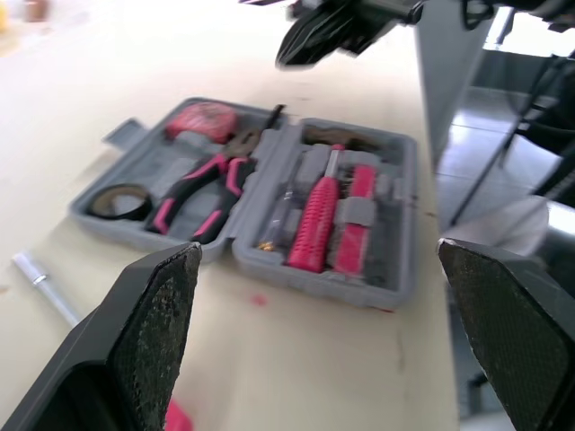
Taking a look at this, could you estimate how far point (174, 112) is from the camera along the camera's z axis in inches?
13.93

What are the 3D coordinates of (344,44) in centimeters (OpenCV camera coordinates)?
(4.5, -13.9, 28.5)

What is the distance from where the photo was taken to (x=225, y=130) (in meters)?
0.340

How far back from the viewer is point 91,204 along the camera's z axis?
26.0 cm

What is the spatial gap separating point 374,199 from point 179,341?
219 mm

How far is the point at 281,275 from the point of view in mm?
221

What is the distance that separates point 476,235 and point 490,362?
1.269ft

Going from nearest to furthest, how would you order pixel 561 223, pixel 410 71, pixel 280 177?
pixel 280 177 → pixel 561 223 → pixel 410 71

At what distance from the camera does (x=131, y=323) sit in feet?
0.198

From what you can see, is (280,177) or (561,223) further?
(561,223)

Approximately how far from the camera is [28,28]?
59.1 cm

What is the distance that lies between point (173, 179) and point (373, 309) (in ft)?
0.606

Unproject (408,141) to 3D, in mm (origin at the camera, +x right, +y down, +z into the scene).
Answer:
(111, -69, 328)

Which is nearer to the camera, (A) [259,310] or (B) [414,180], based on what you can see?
(A) [259,310]

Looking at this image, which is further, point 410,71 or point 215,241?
point 410,71

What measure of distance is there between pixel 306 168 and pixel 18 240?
0.222 meters

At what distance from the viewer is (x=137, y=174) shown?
29.4 cm

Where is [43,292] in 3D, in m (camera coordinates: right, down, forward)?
(-0.154, 0.048, 0.220)

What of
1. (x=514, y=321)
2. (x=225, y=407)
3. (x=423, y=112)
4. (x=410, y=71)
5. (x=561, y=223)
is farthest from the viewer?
(x=410, y=71)

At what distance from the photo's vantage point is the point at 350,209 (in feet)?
0.852

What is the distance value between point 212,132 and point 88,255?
0.153 meters

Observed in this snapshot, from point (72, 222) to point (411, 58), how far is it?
1.656ft

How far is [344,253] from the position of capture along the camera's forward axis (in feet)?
0.762
